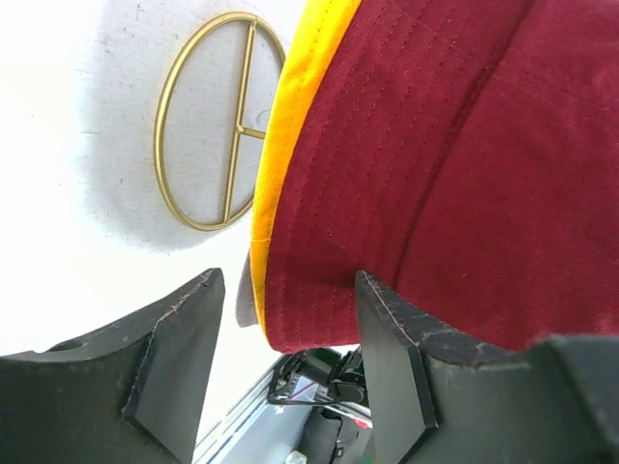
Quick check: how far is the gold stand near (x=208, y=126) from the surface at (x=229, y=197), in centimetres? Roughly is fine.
The distance is about 6 cm.
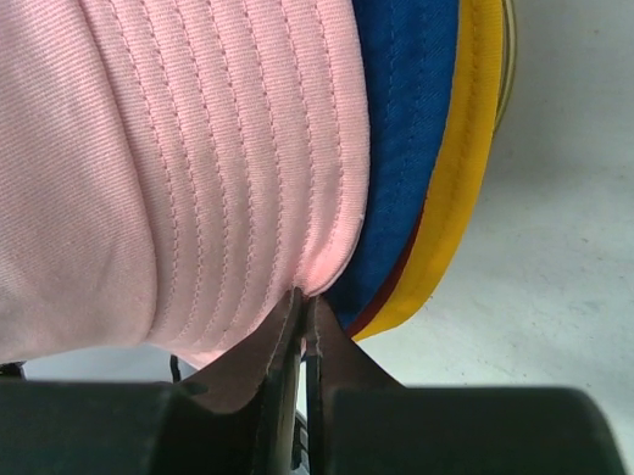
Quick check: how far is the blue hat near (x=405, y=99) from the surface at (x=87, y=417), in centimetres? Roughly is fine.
The distance is about 12 cm.
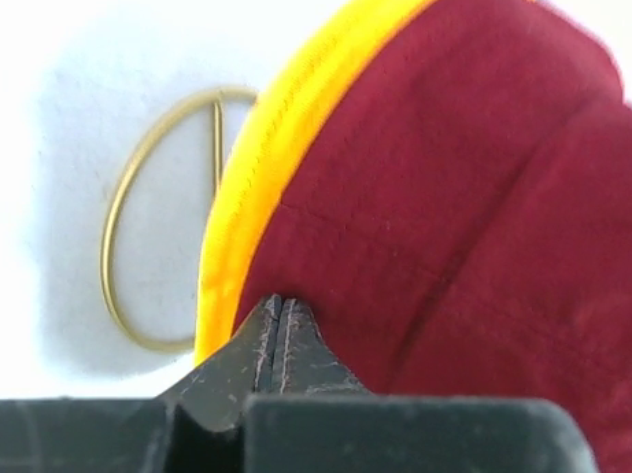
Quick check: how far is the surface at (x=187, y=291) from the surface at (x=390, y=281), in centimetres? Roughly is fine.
The distance is about 18 cm.
